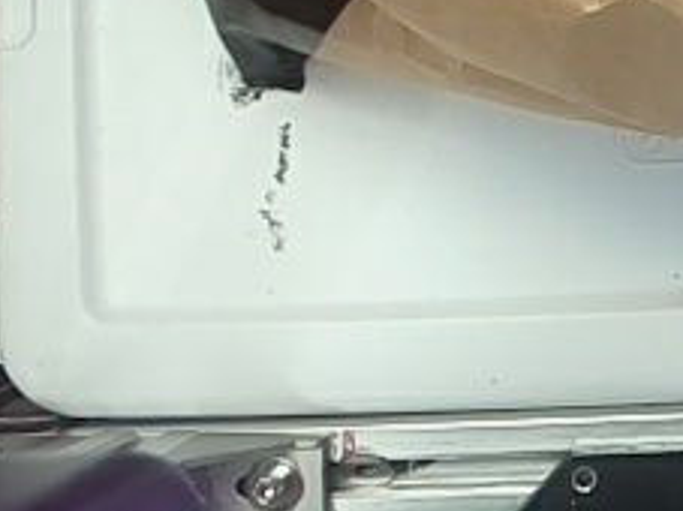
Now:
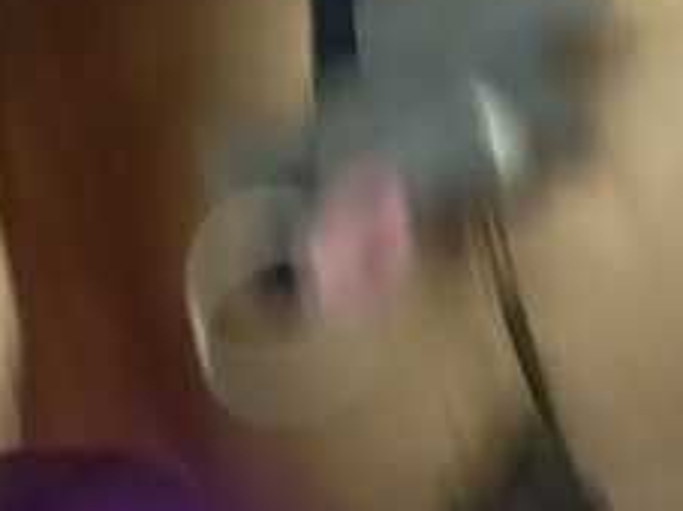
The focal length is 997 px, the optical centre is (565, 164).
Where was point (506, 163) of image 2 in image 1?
out of view
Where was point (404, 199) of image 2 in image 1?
out of view
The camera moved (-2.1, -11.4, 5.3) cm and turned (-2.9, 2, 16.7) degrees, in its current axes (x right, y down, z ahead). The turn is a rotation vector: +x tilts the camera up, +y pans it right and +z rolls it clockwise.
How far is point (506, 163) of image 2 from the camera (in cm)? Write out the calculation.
Same point in image 1: out of view, so can't triangulate
Estimated depth ~ 18.7 cm
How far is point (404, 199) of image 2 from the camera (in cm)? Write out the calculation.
Same point in image 1: out of view, so can't triangulate
Estimated depth ~ 16.9 cm
